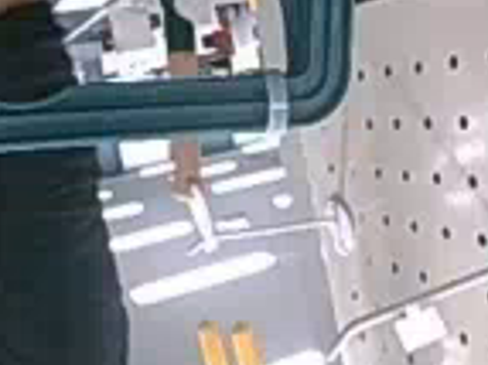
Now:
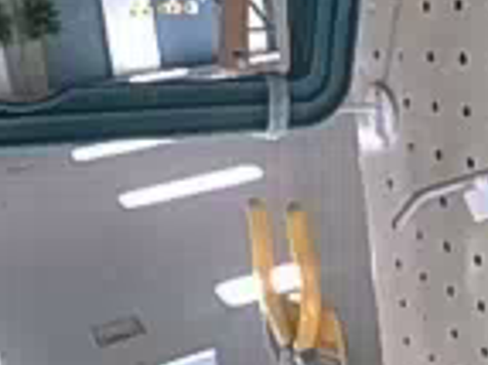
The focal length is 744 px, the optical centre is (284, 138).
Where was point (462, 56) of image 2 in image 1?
[405, 173]
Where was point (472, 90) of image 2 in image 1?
[417, 205]
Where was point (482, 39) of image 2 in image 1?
[421, 157]
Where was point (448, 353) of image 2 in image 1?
out of view
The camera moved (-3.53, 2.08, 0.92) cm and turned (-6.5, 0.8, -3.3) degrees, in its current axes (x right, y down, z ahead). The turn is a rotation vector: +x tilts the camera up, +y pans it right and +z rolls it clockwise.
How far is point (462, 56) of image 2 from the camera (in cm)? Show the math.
In image 1: (405, 173)
Lens distortion: small
Corrected for the turn = (405, 173) rotated by (6.5, -0.8, 3.3) degrees = (395, 95)
Disparity in x = 395 − 462 = -67 px
Pixels from centre = 395 − 284 = 111 px
Depth = (focal length × move right − pixels from centre × move ahead) ÷ disparity = (744 × (-3.53) − 111 × 0.92) ÷ (-67) = (-2626.32 − 102.12) ÷ (-67) = -2728.44 ÷ (-67) = 40.7 cm
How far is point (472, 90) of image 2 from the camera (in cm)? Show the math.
In image 1: (417, 205)
Lens distortion: small
Corrected for the turn = (417, 205) rotated by (6.5, -0.8, 3.3) degrees = (404, 128)
Disparity in x = 404 − 472 = -68 px
Pixels from centre = 404 − 284 = 120 px
Depth = (focal length × move right − pixels from centre × move ahead) ÷ disparity = (744 × (-3.53) − 120 × 0.92) ÷ (-68) = (-2626.32 − 110.4) ÷ (-68) = -2736.72 ÷ (-68) = 40.2 cm
